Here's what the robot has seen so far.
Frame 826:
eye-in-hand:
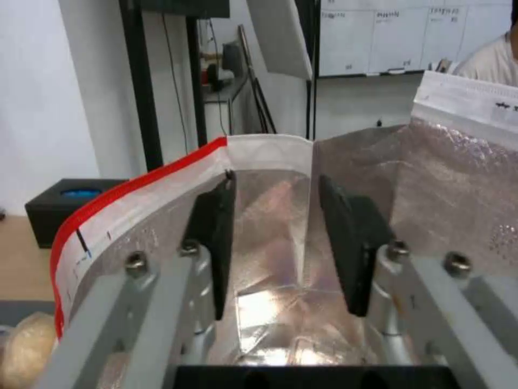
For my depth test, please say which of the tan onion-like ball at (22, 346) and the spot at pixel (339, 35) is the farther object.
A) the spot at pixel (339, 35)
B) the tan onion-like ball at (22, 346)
A
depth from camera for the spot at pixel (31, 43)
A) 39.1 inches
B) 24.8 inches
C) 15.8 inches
B
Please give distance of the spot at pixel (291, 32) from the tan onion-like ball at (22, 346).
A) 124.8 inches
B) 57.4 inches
B
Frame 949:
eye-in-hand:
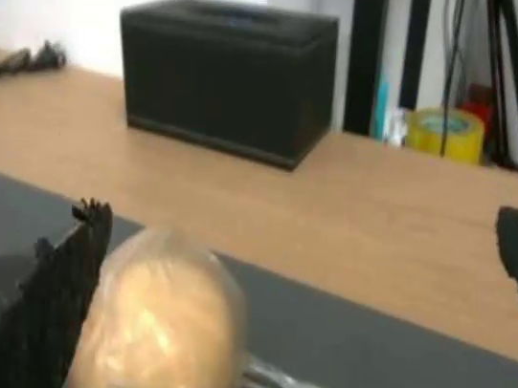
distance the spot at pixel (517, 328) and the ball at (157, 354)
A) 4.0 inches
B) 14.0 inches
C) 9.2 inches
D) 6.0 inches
C
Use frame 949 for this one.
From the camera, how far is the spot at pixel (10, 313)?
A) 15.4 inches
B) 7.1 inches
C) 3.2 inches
C
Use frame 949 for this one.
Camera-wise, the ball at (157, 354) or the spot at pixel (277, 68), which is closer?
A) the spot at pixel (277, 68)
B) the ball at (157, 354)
B
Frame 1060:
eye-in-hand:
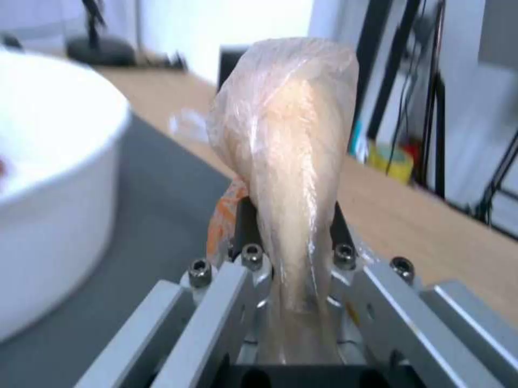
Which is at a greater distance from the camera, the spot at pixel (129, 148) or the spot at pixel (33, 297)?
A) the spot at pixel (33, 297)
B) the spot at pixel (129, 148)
B
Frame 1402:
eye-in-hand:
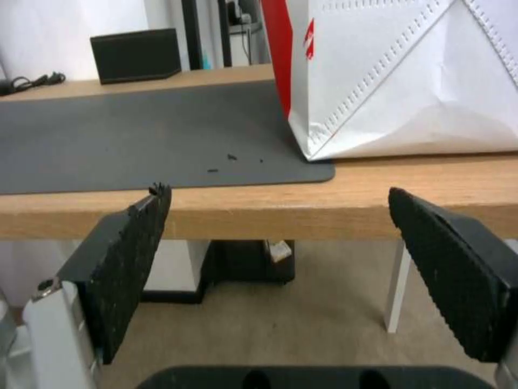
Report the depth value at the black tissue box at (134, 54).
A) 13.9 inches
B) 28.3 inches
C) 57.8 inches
B
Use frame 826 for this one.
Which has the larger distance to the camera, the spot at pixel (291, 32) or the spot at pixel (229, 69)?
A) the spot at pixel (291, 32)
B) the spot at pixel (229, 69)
B
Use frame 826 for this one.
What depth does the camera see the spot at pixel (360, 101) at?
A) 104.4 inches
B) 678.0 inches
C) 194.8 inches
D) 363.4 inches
A
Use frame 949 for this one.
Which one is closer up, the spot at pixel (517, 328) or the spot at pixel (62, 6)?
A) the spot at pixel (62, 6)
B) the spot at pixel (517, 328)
B
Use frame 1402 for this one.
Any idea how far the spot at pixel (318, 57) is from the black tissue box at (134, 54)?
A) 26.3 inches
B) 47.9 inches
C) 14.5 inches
A
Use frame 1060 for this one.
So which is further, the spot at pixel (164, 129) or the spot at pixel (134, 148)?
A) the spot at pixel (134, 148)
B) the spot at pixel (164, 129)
B
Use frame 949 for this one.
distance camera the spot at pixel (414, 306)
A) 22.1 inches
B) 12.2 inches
B
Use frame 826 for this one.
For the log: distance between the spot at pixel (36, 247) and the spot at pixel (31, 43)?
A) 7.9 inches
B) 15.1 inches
B
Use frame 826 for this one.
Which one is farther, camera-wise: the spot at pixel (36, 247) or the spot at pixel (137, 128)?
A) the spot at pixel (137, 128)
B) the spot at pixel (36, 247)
A
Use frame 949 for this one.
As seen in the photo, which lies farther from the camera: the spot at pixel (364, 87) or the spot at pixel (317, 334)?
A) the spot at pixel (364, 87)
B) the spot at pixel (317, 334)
A
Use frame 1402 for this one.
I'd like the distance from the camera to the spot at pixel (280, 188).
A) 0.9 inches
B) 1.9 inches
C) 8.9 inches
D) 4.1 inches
C
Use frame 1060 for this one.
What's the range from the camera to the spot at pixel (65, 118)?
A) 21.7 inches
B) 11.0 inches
B
